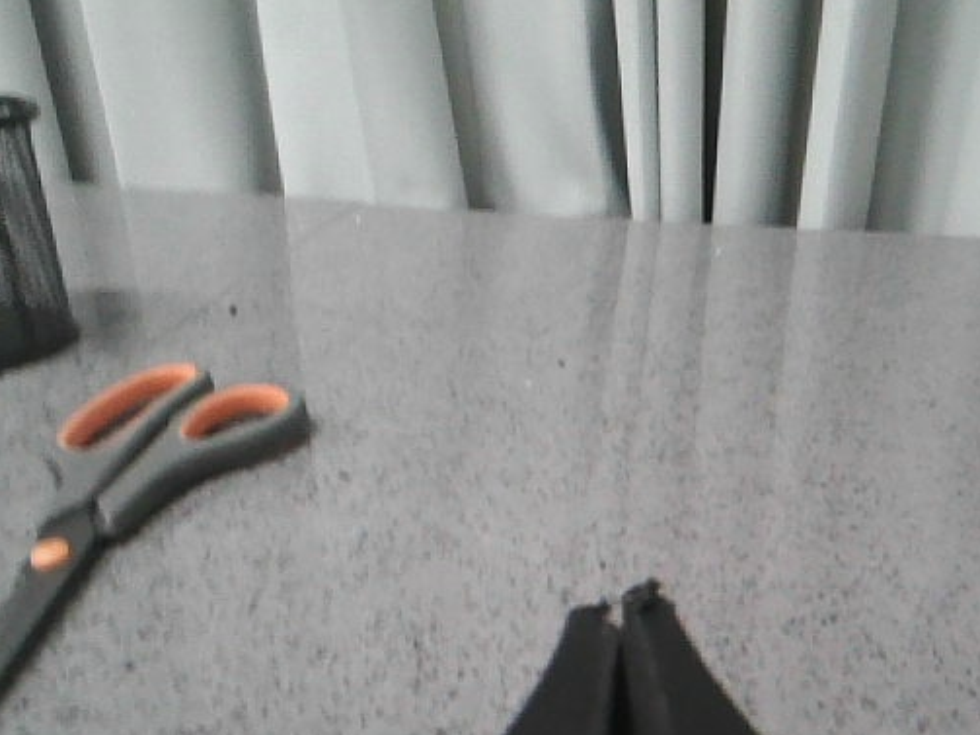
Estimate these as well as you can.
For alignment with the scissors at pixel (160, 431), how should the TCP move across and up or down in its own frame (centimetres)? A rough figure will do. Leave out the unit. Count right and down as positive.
[-16, 5]
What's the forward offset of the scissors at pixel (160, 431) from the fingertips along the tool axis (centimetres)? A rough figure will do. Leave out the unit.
21
